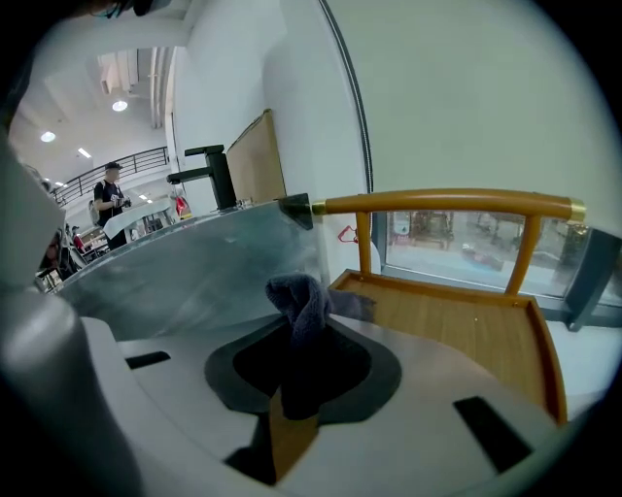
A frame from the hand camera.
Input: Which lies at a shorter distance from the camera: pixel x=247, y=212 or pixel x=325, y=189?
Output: pixel x=247, y=212
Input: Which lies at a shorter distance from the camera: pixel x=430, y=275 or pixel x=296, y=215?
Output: pixel x=296, y=215
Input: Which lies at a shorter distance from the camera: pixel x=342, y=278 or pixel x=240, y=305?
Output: pixel x=240, y=305
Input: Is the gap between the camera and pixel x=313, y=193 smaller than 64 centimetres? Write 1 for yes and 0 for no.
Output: 1
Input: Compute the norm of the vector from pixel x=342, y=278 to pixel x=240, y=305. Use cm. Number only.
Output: 16.1
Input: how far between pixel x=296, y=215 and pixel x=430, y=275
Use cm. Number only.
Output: 60.7
